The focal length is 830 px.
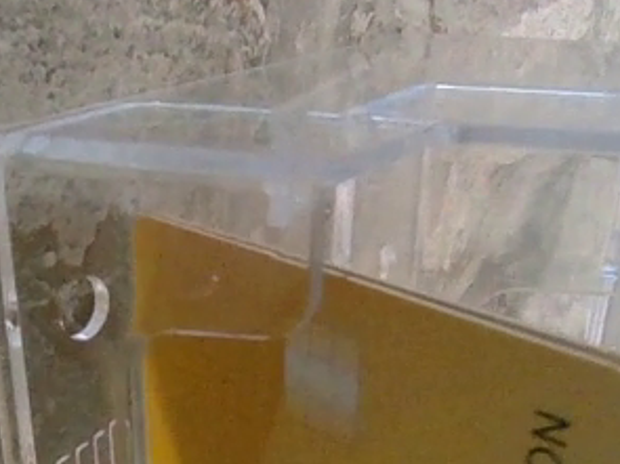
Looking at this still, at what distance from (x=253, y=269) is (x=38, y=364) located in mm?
26

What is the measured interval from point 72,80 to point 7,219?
0.015m

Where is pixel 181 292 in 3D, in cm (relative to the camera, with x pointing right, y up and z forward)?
(-1.2, -0.6, 7.8)

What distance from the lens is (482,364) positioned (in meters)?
0.062

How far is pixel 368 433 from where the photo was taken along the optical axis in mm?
68

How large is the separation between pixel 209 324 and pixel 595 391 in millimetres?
35

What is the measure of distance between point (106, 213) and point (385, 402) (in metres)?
0.037

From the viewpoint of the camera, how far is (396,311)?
0.066 metres

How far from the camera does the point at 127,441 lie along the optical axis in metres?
0.094

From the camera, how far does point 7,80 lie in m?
0.072

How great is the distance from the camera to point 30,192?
0.251 ft

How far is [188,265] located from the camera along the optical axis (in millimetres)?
76

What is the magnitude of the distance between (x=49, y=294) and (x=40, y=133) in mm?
16

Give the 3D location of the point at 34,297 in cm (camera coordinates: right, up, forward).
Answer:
(-2.7, -0.6, 7.9)

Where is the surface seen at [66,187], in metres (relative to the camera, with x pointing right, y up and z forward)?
(-0.024, 0.004, 0.080)

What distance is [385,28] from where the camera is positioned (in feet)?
0.475

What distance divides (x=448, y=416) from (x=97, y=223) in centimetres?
4.2

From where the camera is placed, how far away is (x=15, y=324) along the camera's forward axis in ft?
0.254
